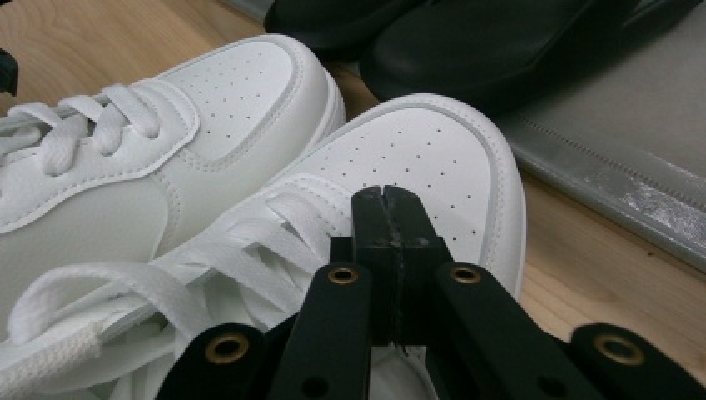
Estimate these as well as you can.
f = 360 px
> What is the depth separation between the point at <631, 315> and the point at <485, 82>, the farther of the two?
(A) 3.1 centimetres (B) 9.1 centimetres (C) 5.3 centimetres (D) 15.6 centimetres
(A)
> What is the depth separation between the point at <305, 339> and the point at <312, 140>, the farther of the two?
(A) 6.6 centimetres (B) 11.6 centimetres
(B)
> Distance of the point at <668, 90> from the lens?
(A) 81.2 centimetres (B) 19.8 centimetres (C) 40.1 centimetres (D) 9.8 centimetres
(B)
